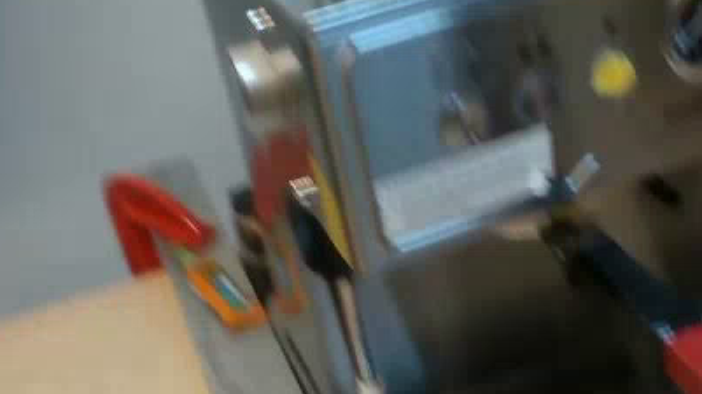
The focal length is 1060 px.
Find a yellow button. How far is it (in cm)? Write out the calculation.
Position in the image: (611, 69)
Edge pixels: (613, 49), (613, 97)
Apparent span = 97 − 49 = 48 px
True span ≈ 1.7 cm
Depth = focal length × true span / apparent span = 1060 × 1.7 / 48 = 37.5 cm
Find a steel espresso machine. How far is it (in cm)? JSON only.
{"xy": [554, 69], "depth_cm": 38.1}
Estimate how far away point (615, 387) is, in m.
0.58
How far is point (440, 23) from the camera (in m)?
0.36
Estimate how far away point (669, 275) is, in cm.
60.7
